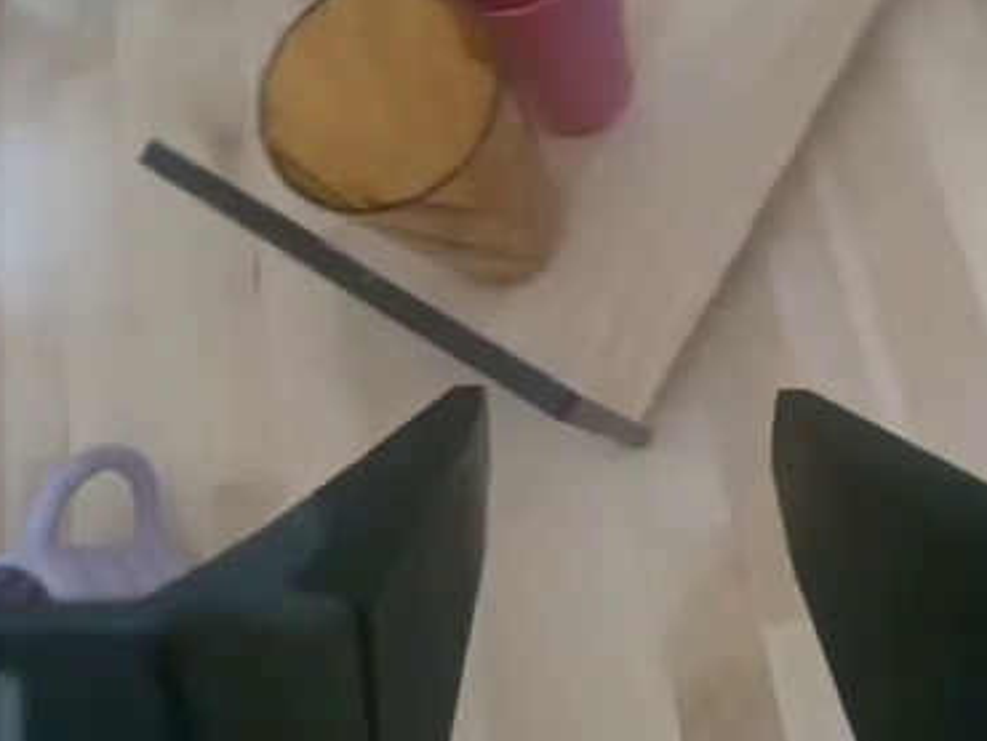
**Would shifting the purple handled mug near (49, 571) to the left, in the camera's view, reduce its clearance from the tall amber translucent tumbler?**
no

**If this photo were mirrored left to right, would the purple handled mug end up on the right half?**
yes

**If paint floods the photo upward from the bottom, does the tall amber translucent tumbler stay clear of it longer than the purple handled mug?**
yes

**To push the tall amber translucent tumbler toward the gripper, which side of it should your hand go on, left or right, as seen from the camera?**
left

